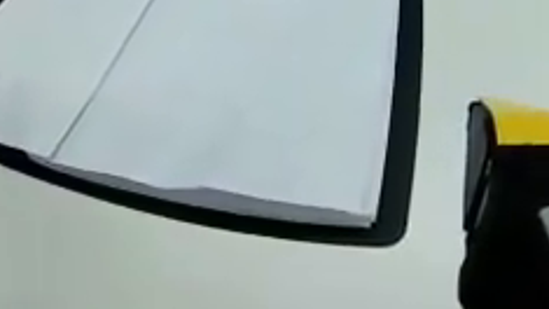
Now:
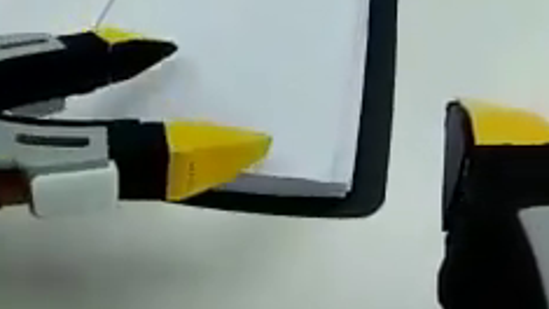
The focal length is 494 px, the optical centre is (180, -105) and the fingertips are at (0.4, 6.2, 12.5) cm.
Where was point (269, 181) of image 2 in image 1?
[296, 209]
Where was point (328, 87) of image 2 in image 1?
[355, 124]
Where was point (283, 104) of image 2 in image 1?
[312, 136]
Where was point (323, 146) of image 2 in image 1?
[351, 180]
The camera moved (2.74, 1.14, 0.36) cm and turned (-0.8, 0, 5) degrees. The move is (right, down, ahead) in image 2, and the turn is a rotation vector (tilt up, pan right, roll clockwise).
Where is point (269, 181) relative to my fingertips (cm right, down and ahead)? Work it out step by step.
In image 1: (296, 209)
Lens distortion: too large to triangulate
Estimated depth: about 19.1 cm
Right of the camera: about 4.0 cm
Down from the camera: about 12.7 cm
Offset = (right, down, depth) - fingertips = (4.0, 12.7, 19.1) - (0.4, 6.2, 12.5) = (3.6, 6.5, 6.6) cm
Would closing now pinch that exact spot? no
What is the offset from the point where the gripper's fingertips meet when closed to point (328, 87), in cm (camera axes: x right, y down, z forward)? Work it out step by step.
In image 1: (355, 124)
Lens distortion: too large to triangulate
Estimated depth: about 22.0 cm
Right of the camera: about 7.2 cm
Down from the camera: about 9.3 cm
Offset = (right, down, depth) - fingertips = (7.2, 9.3, 22.0) - (0.4, 6.2, 12.5) = (6.8, 3.1, 9.5) cm
Would closing now pinch that exact spot? no
